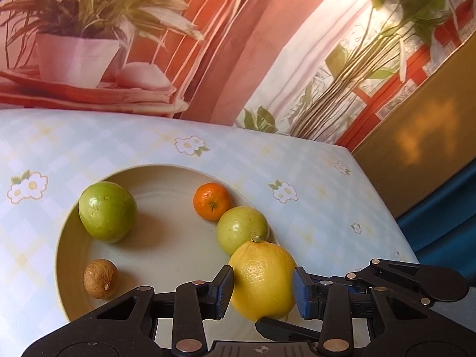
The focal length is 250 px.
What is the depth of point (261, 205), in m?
0.298
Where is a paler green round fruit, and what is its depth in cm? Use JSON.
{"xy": [242, 231], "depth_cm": 20.7}
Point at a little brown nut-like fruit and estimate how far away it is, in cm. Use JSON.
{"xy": [100, 278], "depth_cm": 13.6}
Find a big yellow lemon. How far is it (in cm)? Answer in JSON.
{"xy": [262, 281], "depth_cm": 14.9}
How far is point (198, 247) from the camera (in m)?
0.216
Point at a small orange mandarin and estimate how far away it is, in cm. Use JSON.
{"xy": [211, 201], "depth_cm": 22.3}
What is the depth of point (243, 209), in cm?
21.3
